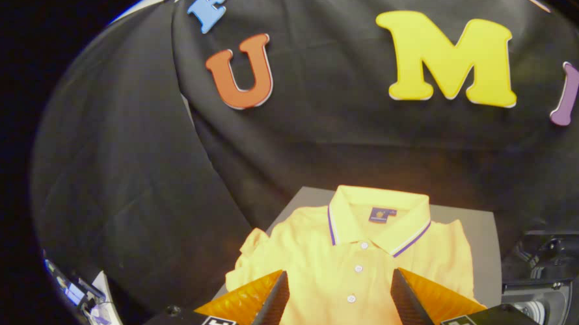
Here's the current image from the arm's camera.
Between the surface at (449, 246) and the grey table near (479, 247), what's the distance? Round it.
3 in
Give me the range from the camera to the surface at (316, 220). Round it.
12 in
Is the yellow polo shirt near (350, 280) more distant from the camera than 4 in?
Yes
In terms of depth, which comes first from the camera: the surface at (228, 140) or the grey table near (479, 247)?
The grey table near (479, 247)
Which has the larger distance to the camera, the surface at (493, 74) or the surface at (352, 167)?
The surface at (352, 167)
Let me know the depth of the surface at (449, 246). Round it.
7 in
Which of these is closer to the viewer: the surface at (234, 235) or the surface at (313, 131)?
The surface at (313, 131)
